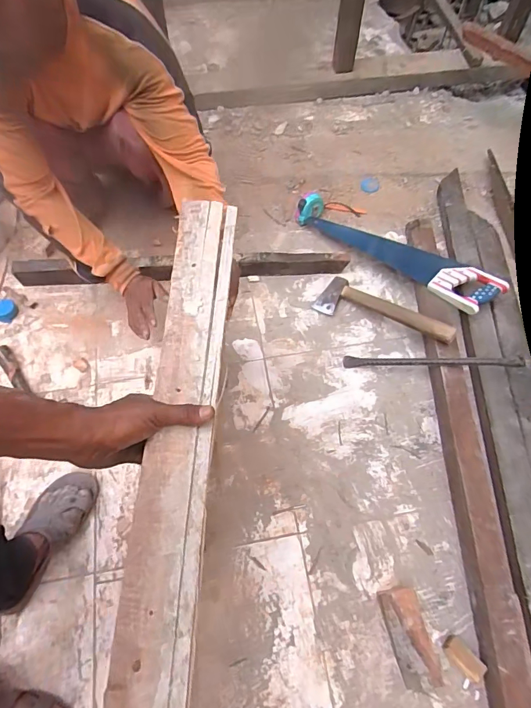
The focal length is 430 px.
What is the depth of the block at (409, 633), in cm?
74.6
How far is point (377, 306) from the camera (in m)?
1.017
